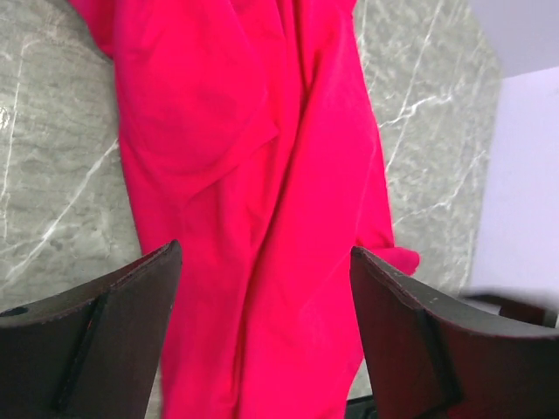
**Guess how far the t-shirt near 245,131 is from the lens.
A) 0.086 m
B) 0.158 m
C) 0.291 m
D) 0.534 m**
C)

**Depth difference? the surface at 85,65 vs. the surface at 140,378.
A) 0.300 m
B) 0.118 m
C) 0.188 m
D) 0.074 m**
B)

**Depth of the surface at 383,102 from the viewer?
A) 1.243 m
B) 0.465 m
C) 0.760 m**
B)

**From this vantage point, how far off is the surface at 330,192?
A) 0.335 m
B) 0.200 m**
A)

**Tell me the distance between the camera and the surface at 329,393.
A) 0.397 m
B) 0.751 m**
A)

